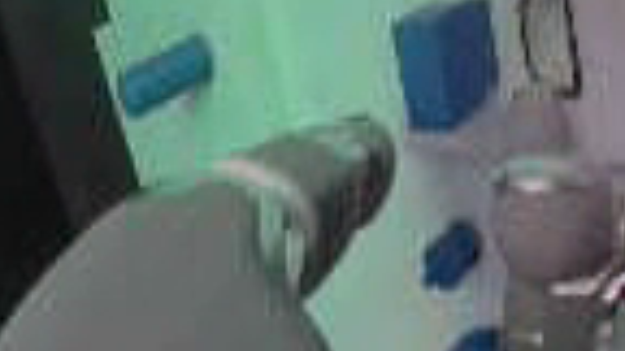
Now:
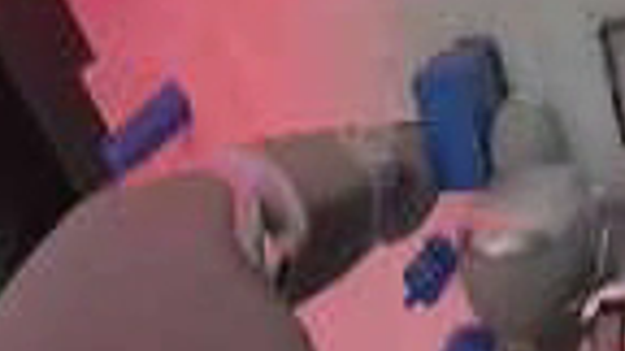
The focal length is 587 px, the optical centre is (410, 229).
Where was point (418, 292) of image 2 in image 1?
[437, 275]
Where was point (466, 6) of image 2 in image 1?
out of view
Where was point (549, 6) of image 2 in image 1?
out of view
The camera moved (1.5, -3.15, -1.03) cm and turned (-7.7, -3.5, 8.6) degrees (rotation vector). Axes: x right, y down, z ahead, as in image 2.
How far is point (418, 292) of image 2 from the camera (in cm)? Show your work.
Same point in image 1: (437, 275)
Lens distortion: too large to triangulate
Estimated depth ≈ 17.9 cm
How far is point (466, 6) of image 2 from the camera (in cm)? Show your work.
Same point in image 1: out of view, so can't triangulate
Estimated depth ≈ 12.6 cm
